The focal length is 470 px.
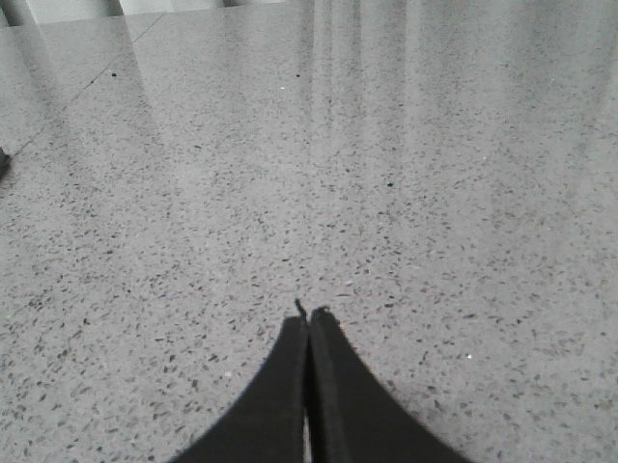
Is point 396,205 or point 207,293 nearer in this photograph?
point 207,293

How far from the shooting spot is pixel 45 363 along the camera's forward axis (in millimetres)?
171

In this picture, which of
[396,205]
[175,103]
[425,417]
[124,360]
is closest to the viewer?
[425,417]

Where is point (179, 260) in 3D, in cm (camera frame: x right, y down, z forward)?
(-5.9, 1.7, 21.0)

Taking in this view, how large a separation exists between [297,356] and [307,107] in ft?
0.849

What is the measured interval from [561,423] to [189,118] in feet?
0.928

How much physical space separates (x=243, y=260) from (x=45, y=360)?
3.20 inches

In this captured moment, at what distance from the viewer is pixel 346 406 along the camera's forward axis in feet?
0.246

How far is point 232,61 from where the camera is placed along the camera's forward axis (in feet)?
1.383

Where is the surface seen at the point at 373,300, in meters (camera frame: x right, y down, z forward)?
(0.023, 0.030, 0.180)

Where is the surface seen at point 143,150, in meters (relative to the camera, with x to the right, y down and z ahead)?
(-0.106, -0.044, 0.298)

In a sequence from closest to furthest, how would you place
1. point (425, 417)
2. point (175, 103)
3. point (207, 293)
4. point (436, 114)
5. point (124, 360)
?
point (425, 417) → point (124, 360) → point (207, 293) → point (436, 114) → point (175, 103)

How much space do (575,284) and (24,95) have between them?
423 millimetres

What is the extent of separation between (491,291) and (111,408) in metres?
0.138

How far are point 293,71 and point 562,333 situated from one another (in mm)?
295

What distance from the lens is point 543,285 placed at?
0.178m

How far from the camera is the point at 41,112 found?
1.195ft

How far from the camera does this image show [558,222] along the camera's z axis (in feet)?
0.678

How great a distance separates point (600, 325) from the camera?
161 millimetres

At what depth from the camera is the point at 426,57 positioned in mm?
383

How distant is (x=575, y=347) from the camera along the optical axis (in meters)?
0.156

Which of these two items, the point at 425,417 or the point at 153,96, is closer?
the point at 425,417

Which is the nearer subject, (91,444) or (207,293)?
(91,444)
